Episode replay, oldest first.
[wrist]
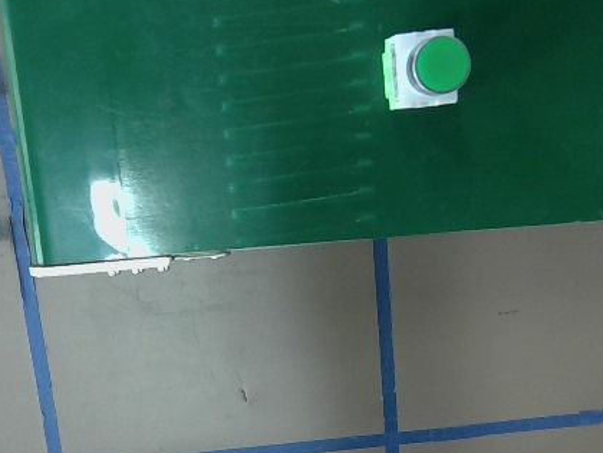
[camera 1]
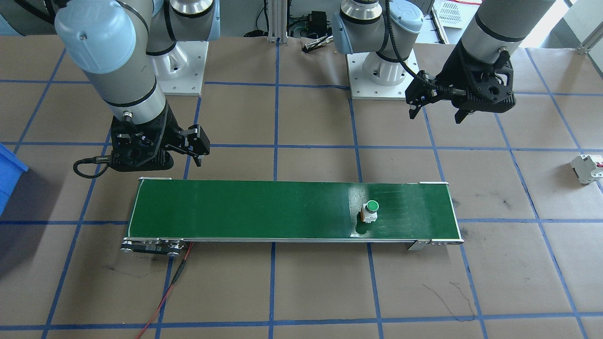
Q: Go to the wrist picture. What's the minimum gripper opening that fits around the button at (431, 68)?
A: 2.9 cm
